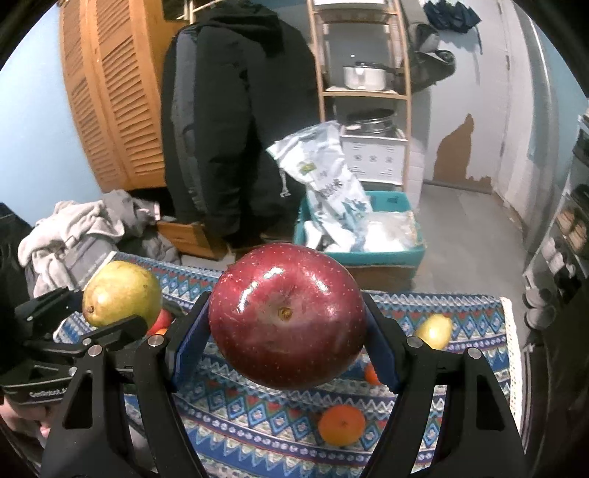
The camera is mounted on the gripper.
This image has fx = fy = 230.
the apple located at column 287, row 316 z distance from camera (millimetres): 85
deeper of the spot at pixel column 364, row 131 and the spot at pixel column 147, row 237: spot at pixel column 147, row 237
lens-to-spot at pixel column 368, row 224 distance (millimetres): 574
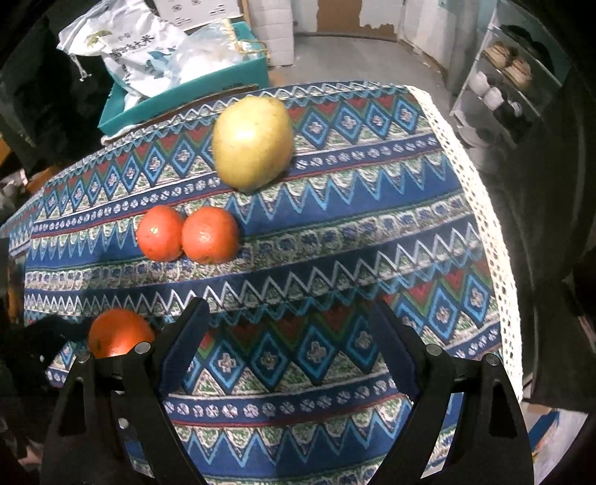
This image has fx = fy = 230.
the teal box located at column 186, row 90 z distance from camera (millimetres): 308
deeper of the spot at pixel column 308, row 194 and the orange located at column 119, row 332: spot at pixel column 308, row 194
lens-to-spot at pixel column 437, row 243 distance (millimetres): 165
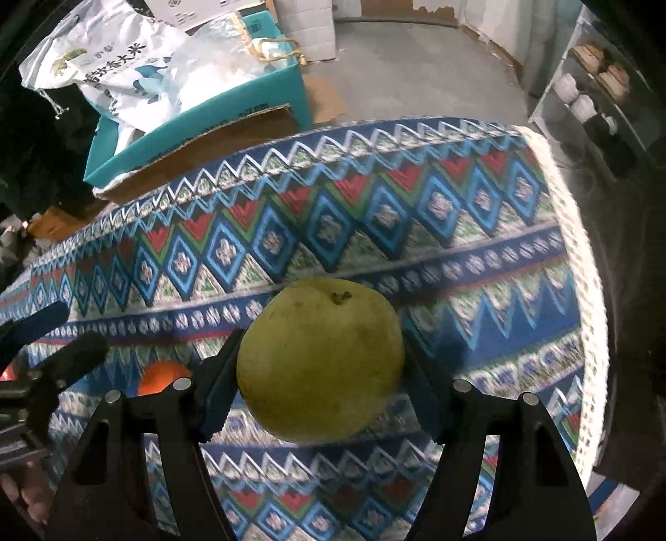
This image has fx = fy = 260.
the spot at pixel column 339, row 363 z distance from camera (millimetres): 83
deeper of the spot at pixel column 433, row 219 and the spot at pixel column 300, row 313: spot at pixel column 433, row 219
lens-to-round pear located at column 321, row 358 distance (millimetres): 83
